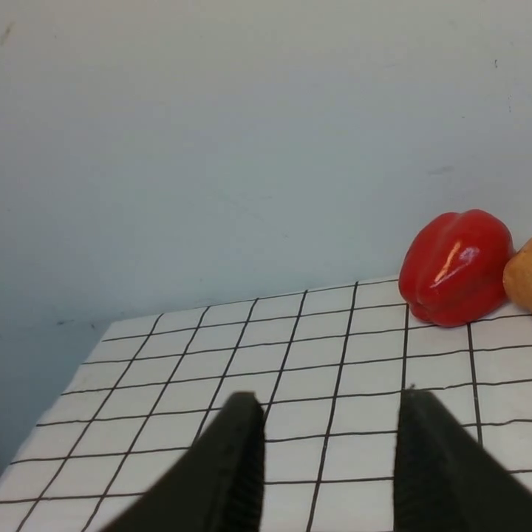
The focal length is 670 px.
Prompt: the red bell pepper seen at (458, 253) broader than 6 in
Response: No

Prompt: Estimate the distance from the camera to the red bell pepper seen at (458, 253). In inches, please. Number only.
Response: 18.9

